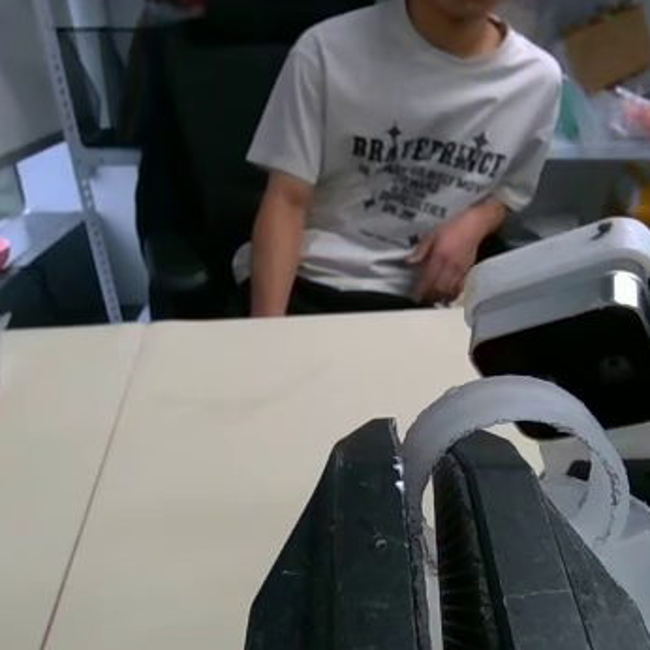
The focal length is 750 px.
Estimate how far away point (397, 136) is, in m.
1.089
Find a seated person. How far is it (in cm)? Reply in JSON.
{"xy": [404, 143], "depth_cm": 109.6}
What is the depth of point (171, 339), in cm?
68.1
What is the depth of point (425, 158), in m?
1.110
